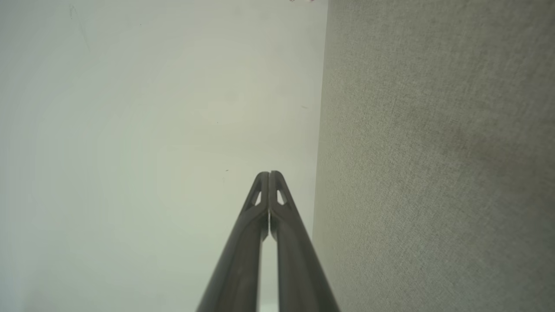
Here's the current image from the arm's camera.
Operator: I'm wondering how far the surface at (505, 280) is from the surface at (517, 111). (Unit: cm) Round it.
Robot: Looks like 9 centimeters.
Operator: From the camera, how far is the surface at (448, 244) (cm)? Round it.
Robot: The depth is 14 centimeters.
Operator: Is the surface at (442, 143) further away from the camera than the surface at (505, 280)?
Robot: yes
Operator: Between the surface at (380, 294) and the surface at (431, 60), which is nearer the lens?
Robot: The surface at (431, 60).
Operator: At what distance from the camera does the surface at (427, 214) appear (cm)? Round it.
Robot: Estimated at 16 centimeters.
Operator: Please tell me the depth of the surface at (517, 111) as seen from the camera. (Unit: cm) Round it.
Robot: 10 centimeters, roughly.
Operator: how far apart the surface at (442, 143) and the surface at (448, 244)
(Unit: cm) Round it.
Robot: Close to 7 centimeters.
